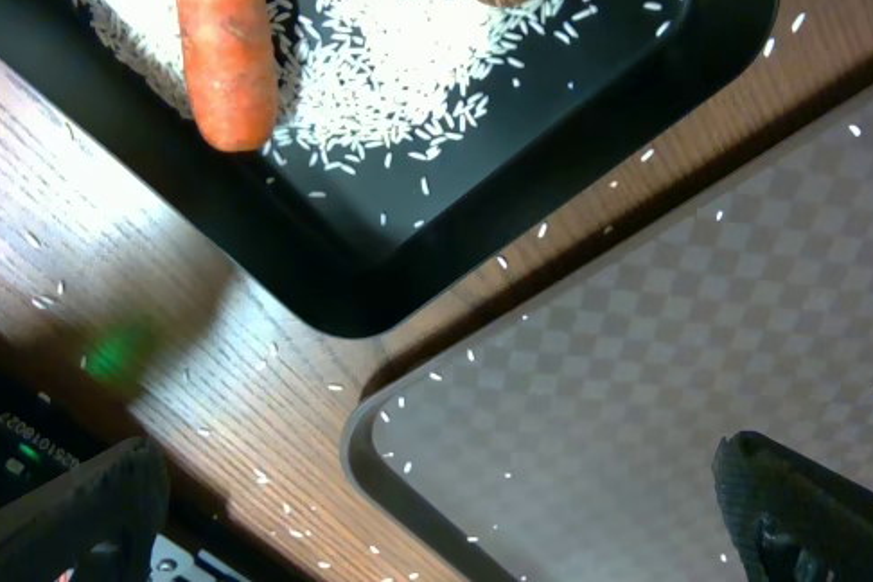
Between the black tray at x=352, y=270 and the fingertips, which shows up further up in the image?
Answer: The black tray at x=352, y=270.
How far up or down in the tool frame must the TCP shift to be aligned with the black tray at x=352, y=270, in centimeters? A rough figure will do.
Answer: 4 centimeters down.
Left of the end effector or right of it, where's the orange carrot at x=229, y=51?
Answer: Left.
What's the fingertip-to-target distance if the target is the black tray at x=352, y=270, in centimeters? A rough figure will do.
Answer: About 15 centimeters.
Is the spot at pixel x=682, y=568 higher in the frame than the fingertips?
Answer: No.
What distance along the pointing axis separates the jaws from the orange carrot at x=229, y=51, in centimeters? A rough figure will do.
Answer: About 12 centimeters.
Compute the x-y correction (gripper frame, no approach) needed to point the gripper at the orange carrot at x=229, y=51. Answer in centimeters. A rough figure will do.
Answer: 6 centimeters left; 5 centimeters up.
